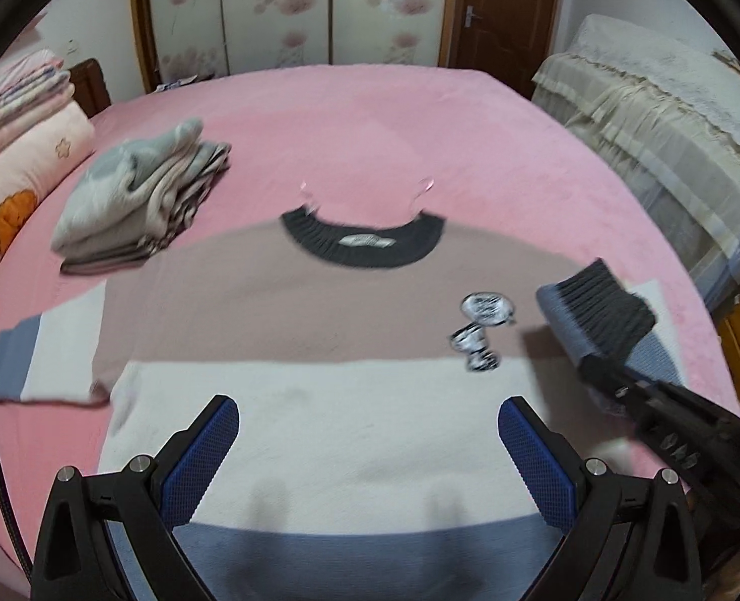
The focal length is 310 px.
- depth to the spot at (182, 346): 9in
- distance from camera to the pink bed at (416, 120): 23in
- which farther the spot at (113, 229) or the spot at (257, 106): The spot at (257, 106)
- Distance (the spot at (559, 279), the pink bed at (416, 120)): 19in
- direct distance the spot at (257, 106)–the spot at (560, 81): 62in
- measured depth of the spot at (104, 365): 8in
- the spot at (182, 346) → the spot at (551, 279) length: 14in
